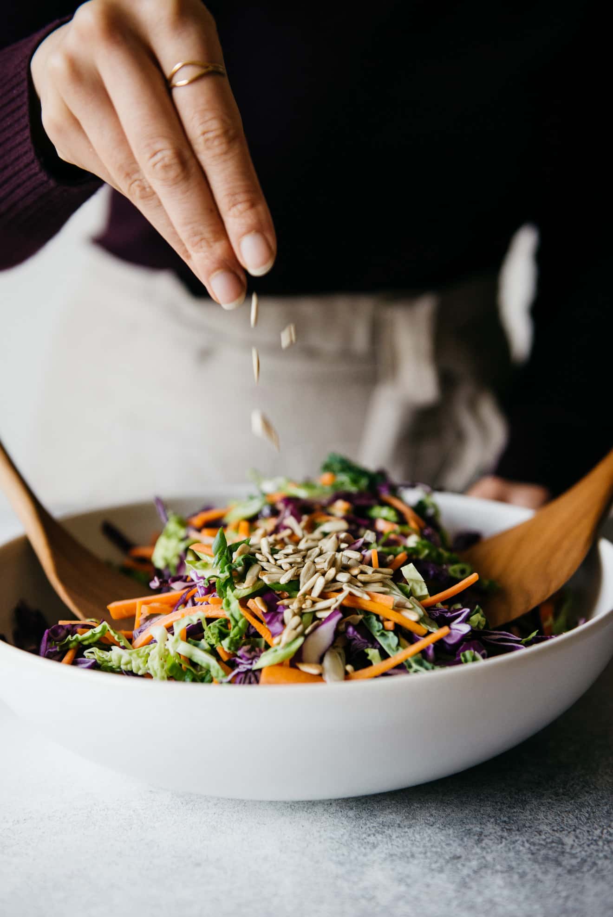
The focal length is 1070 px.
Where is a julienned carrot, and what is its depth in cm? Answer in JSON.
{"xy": [397, 657], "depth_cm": 36.7}
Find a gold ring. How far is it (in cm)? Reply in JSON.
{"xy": [194, 76], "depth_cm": 38.1}
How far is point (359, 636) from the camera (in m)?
0.378
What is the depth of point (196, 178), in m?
0.385
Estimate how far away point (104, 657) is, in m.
0.394
